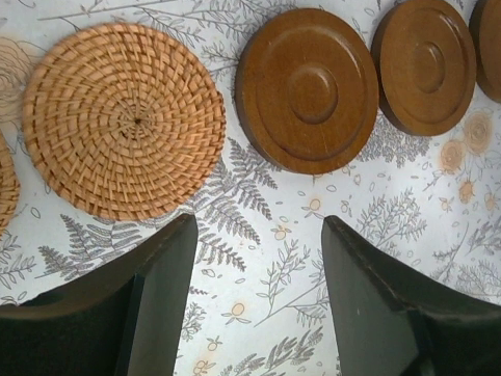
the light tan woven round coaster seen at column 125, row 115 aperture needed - 105 millimetres
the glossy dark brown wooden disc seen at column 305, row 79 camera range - 270 millimetres
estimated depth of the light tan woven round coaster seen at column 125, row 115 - 218 millimetres
